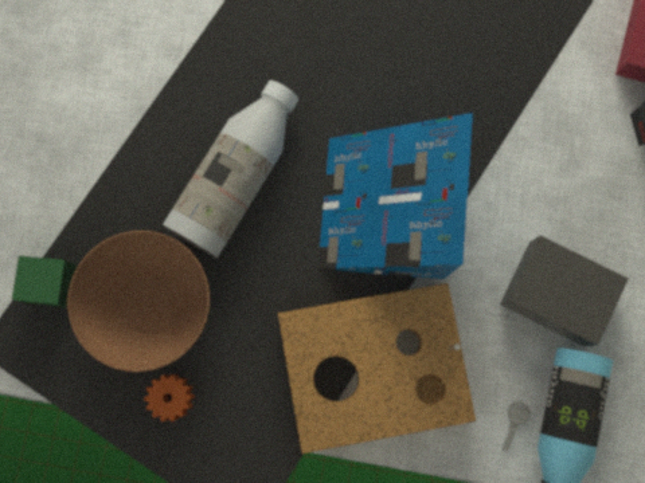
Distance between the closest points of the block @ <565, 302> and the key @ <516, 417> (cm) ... 6.7
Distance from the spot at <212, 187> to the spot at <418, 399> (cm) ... 24.3
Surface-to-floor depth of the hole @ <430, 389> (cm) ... 1.2
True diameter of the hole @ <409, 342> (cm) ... 2.2
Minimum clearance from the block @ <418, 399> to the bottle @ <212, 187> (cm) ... 7.0
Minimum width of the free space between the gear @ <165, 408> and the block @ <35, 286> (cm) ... 9.8
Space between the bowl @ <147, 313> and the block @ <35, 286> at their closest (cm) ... 1.4
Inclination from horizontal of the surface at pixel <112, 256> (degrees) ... 61
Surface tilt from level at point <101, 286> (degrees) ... 51
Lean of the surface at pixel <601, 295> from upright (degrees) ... 90
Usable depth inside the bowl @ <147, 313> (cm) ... 5.0
